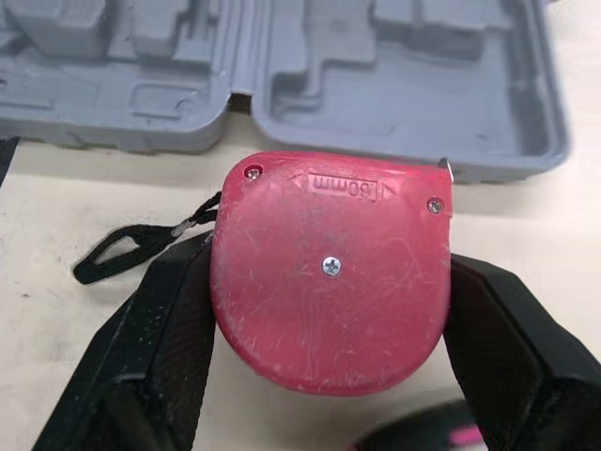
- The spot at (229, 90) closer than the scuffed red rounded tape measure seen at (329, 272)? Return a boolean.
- false
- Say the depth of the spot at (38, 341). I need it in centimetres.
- It's about 12.3 centimetres away.
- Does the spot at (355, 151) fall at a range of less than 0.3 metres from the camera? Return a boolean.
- true
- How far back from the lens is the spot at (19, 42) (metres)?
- About 0.138 metres.
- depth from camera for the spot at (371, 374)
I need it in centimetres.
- Estimated at 8.0 centimetres.
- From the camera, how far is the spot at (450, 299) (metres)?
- Roughly 0.089 metres from the viewpoint.
